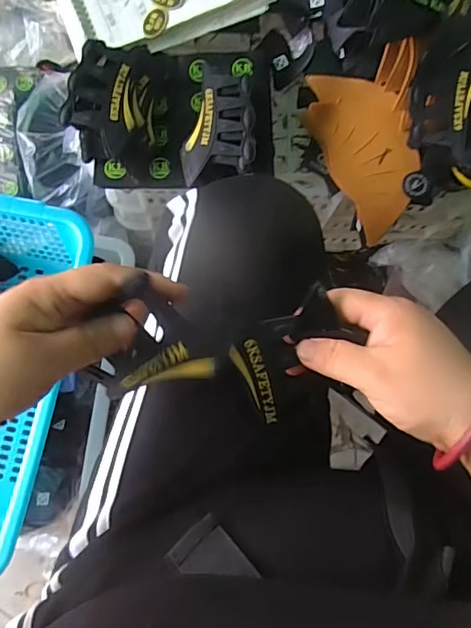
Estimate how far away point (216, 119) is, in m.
0.501
